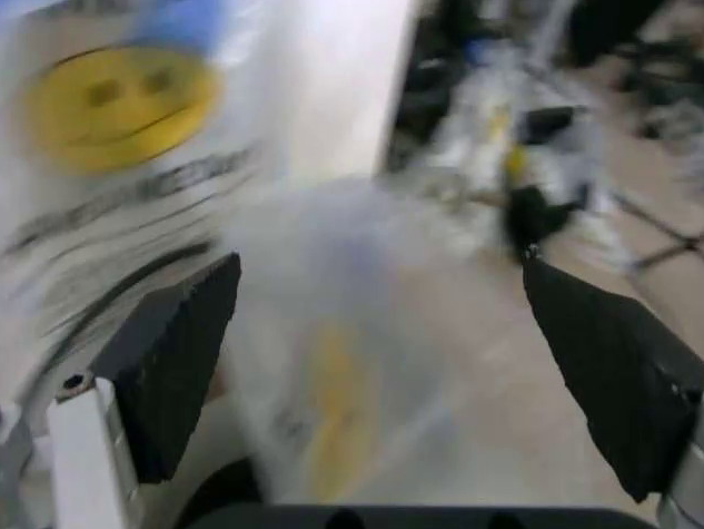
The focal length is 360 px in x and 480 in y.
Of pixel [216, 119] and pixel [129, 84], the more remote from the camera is pixel [216, 119].
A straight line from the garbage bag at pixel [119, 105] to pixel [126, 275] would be 14.4 cm long.
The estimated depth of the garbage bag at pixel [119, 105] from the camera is 30.2 cm.
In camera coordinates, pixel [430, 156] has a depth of 87.5 cm.
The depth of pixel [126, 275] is 38.3 cm.
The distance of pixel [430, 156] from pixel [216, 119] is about 60.5 cm.
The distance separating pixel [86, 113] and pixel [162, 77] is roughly 6.4 cm.
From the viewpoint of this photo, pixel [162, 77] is 31.7 cm away.
